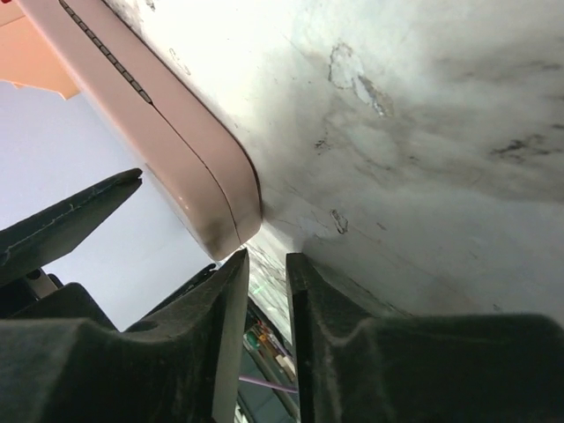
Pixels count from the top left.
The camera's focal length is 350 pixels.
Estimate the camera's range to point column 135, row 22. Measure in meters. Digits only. 0.132
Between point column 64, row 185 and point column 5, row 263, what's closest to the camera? point column 5, row 263
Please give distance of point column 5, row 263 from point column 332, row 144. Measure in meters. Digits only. 0.113
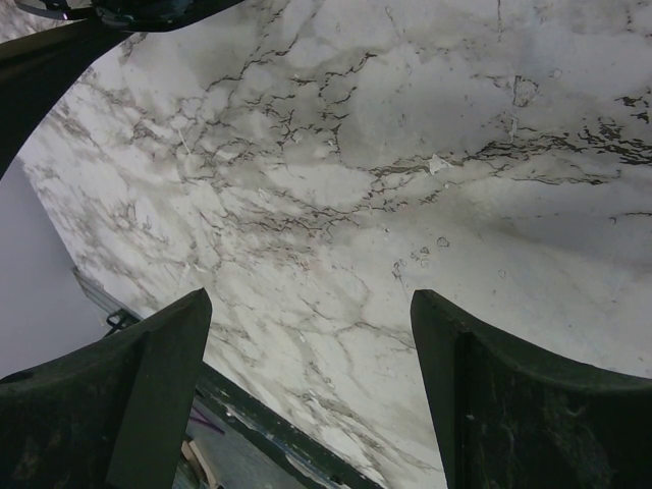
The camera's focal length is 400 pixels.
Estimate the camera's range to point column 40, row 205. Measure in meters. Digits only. 0.711
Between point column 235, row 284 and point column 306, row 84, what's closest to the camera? point column 306, row 84
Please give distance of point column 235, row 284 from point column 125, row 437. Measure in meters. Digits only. 0.263
